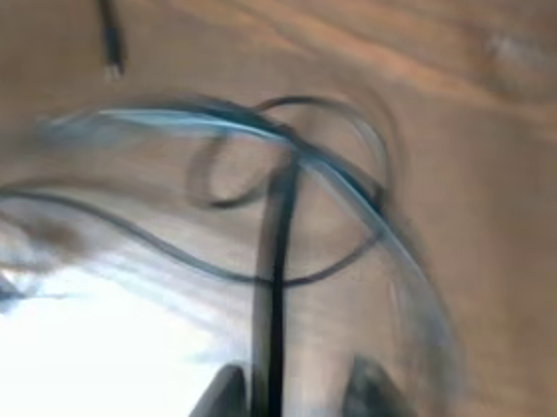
Is the spot at pixel (207, 366) in excess of 30 centimeters from the lens? (Y/N)
Answer: Y.
Estimate the distance from the camera to the spot at pixel (478, 128).
Answer: 39.4 centimeters.
So how far away from us is the spot at pixel (337, 143) in this picture?
Answer: 39.5 centimeters.
The spot at pixel (382, 390) closer than 100 centimeters to the lens? (Y/N)
Answer: Y.
